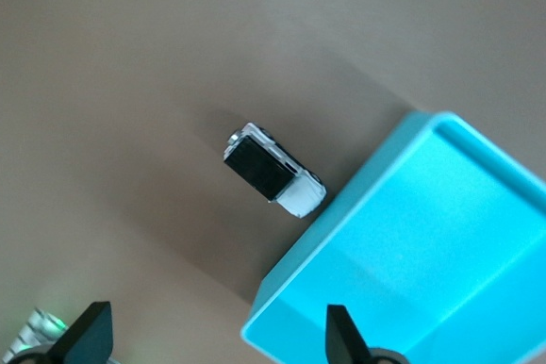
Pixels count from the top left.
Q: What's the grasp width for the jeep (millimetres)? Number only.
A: 53
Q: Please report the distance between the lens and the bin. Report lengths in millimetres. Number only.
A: 457
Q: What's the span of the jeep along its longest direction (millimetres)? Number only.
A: 129
